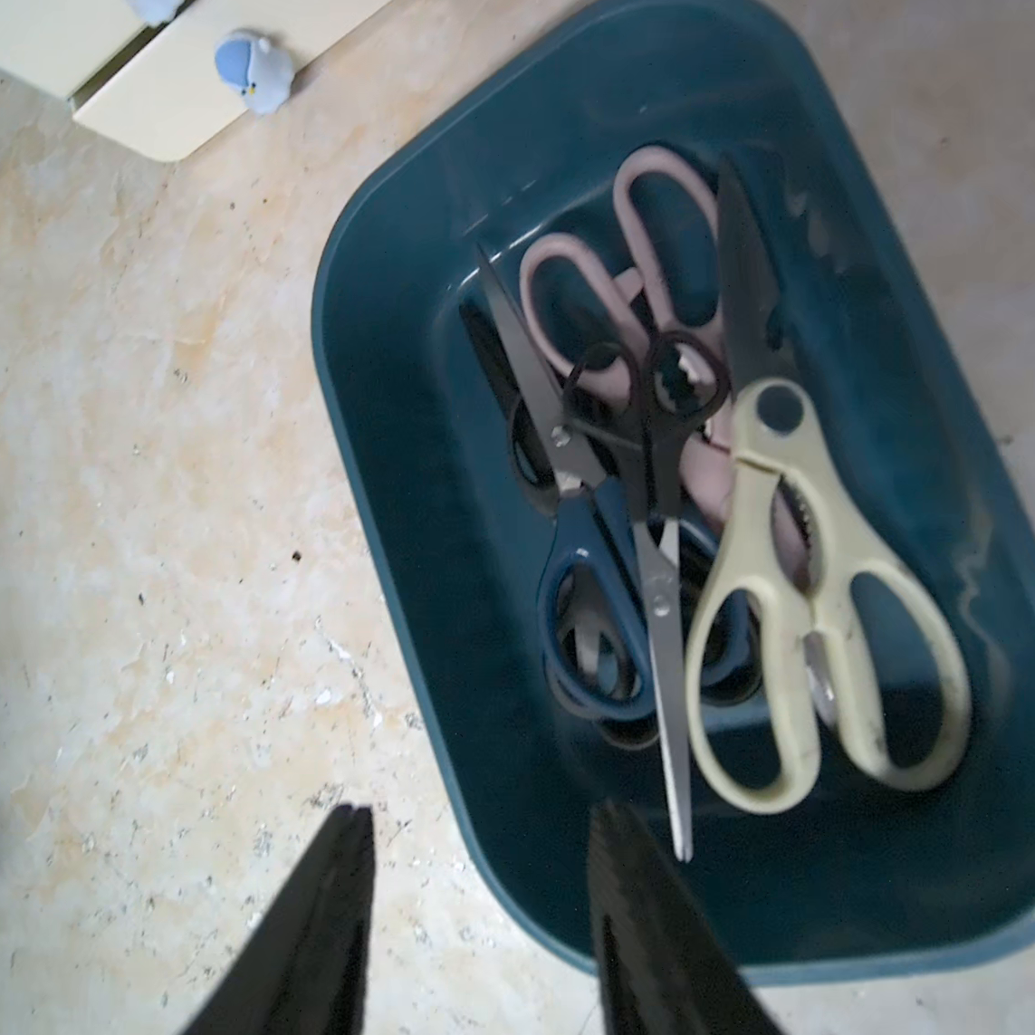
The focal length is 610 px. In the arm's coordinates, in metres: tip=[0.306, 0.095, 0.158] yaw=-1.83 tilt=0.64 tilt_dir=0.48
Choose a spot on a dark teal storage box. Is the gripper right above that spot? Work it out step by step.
Dark teal storage box: pixel (891, 245)
Spot straight below the gripper: (629, 661)
Offset right in the picture: about 0.065 m
Offset up in the picture: about 0.105 m
Picture right, in the arm's axes = (cos(yaw), sin(yaw)) = (cos(-1.83), sin(-1.83)) = (-0.256, -0.967)
Picture up, in the arm's axes = (-sin(yaw), cos(yaw)) = (0.967, -0.256)
Move = offset right * picture right + offset up * picture up = 0.065 * (-0.256, -0.967) + 0.105 * (0.967, -0.256) = (0.085, -0.090) m
New position = tip + move = (0.306, 0.095) + (0.085, -0.090) = (0.391, 0.005) m
Length of the move = sqrt(0.085^2 + (-0.090)^2) = 0.124 m
Lined up (within 0.02 m)? 0.124 >= 0.02, so no
